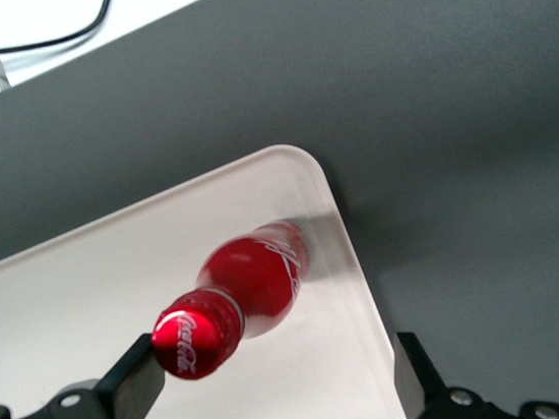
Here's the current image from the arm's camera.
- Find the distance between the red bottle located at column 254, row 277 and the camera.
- ~0.17 metres
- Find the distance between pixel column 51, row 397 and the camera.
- ~0.35 metres
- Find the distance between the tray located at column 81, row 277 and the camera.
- ~0.33 metres
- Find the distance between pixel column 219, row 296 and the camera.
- ~0.14 metres
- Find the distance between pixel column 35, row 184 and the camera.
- ~0.34 metres
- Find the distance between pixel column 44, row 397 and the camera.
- ~0.35 metres
